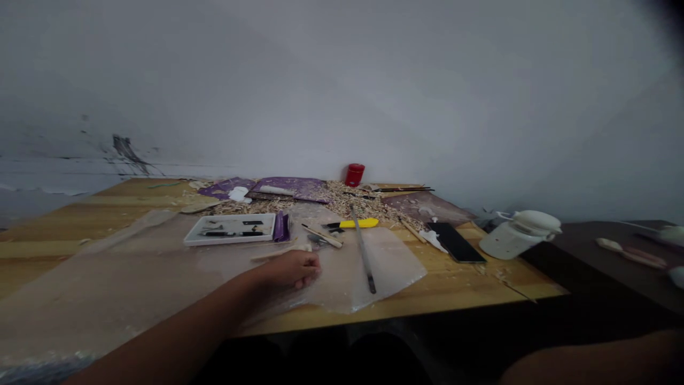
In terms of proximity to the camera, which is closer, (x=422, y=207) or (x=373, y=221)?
(x=373, y=221)

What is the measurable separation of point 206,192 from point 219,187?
0.043 metres

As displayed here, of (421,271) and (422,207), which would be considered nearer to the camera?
(421,271)

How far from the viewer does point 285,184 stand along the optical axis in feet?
2.147

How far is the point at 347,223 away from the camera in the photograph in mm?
479

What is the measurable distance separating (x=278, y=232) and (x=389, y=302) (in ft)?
0.952

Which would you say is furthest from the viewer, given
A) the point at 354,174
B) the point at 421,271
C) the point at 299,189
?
the point at 354,174

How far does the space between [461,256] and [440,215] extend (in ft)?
0.589

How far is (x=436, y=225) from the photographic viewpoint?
54.0cm

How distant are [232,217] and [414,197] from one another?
0.667m

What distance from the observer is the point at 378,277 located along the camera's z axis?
13.39 inches

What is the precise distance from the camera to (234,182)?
25.61 inches

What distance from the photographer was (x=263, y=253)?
36.4 cm

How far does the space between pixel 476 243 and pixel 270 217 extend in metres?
0.588

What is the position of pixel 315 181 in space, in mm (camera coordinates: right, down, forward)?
(-91, -51, 719)

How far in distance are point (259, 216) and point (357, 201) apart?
331 mm

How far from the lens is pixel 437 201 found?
70.9cm

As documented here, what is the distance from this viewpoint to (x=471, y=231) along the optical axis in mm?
523

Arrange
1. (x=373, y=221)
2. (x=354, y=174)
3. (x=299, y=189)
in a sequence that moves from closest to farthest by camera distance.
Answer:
(x=373, y=221)
(x=299, y=189)
(x=354, y=174)

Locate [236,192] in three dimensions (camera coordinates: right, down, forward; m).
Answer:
(-0.331, 0.009, 0.555)

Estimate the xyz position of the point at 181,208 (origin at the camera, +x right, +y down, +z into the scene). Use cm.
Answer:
(-44.7, 6.8, 48.4)

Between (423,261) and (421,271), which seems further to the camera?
(423,261)

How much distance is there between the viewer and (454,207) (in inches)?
26.38
